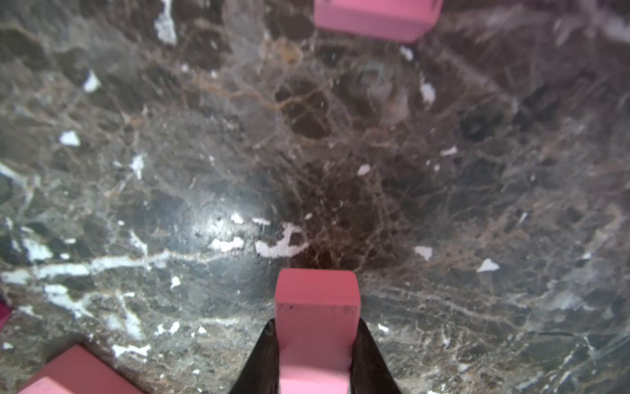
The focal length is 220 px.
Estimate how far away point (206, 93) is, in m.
0.070
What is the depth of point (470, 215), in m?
0.082
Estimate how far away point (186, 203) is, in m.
0.082
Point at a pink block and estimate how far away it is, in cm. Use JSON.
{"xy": [318, 298], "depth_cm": 7.5}
